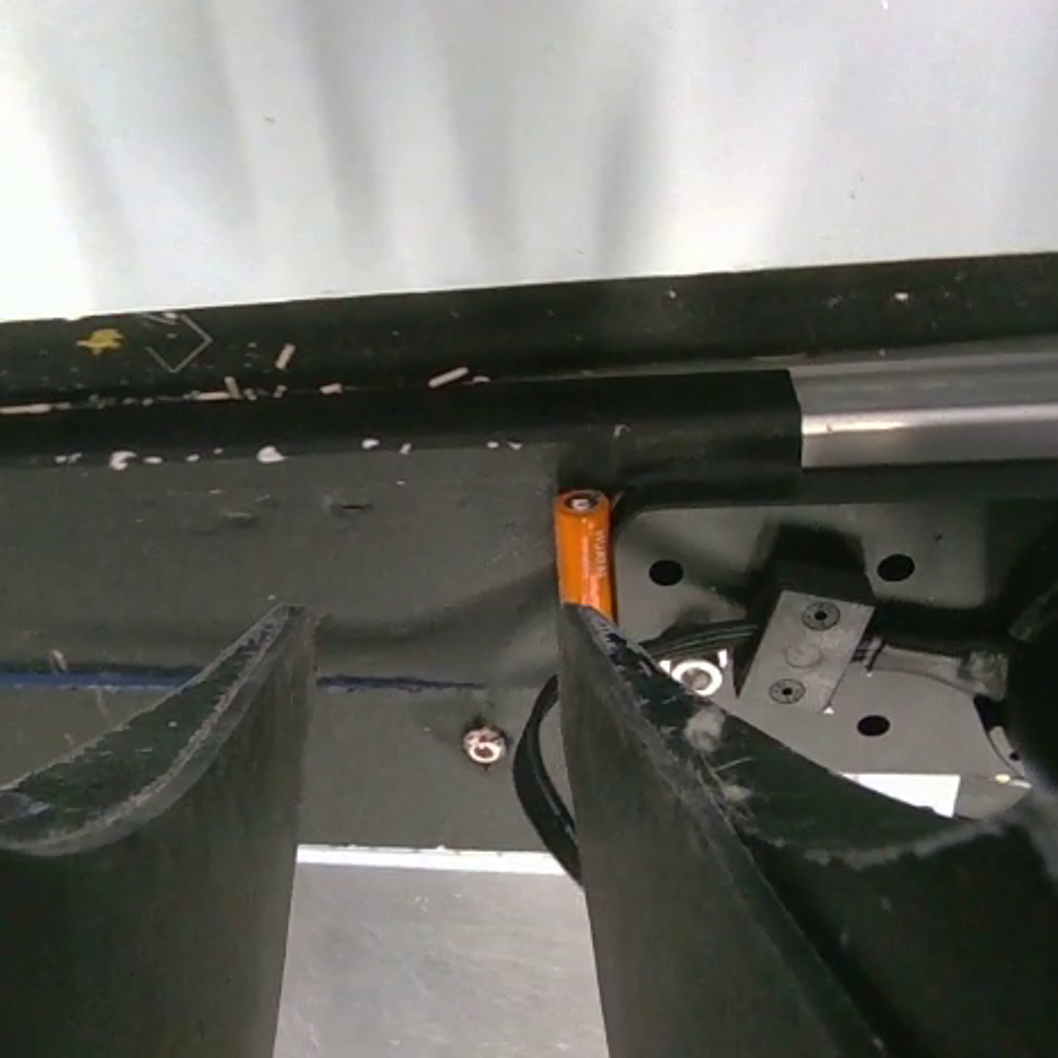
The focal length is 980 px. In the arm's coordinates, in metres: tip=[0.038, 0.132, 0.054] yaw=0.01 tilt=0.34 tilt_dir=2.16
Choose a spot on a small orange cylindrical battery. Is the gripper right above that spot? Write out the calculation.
Small orange cylindrical battery: pixel (584, 511)
Going straight down, the gripper lands at: (484, 471)
Gap right in the picture ≈ 0.020 m
Gap up in the picture ≈ -0.003 m
Picture right, in the arm's axes = (cos(yaw), sin(yaw)) = (cos(0.01), sin(0.01)) = (1.000, 0.010)
Picture up, in the arm's axes = (-sin(yaw), cos(yaw)) = (-0.010, 1.000)
Move = gap right * picture right + gap up * picture up = 0.020 * (1.000, 0.010) + (-0.003) * (-0.010, 1.000) = (0.020, -0.003) m
New position = tip + move = (0.038, 0.132) + (0.020, -0.003) = (0.058, 0.129) m
Distance to move = sqrt(0.020^2 + (-0.003)^2) = 0.02022 m
Lined up (within 0.02 m)? 0.02022 >= 0.02, so no
